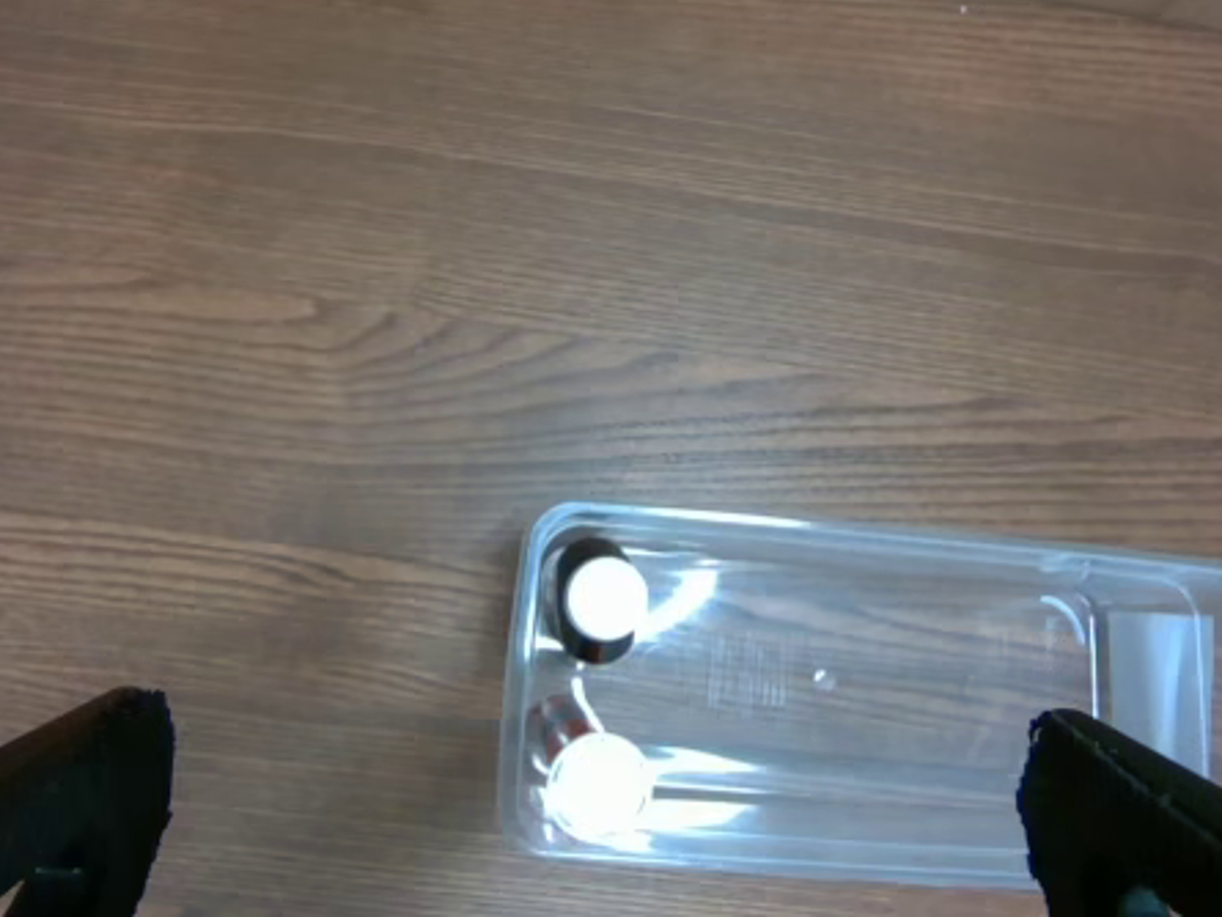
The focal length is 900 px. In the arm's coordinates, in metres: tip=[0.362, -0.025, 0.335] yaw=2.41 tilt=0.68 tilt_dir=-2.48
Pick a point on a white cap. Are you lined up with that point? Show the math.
White cap: pixel (605, 586)
Spot straight below the gripper: (489, 644)
Offset right in the image ≈ 0.037 m
Offset up in the image ≈ 0.024 m
Image right, in the arm's axes = (cos(yaw), sin(yaw)) = (cos(2.41), sin(2.41)) = (-0.744, 0.668)
Image up, in the arm's axes = (-sin(yaw), cos(yaw)) = (-0.668, -0.744)
Move = offset right * image right + offset up * image up = 0.037 * (-0.744, 0.668) + 0.024 * (-0.668, -0.744) = (-0.044, 0.007) m
Goal = tip + move = (0.362, -0.025) + (-0.044, 0.007) = (0.318, -0.018) m
Distance to move = sqrt((-0.044)^2 + 0.007^2) = 0.045 m
Lined up (within 0.02 m)? 0.045 >= 0.02, so no
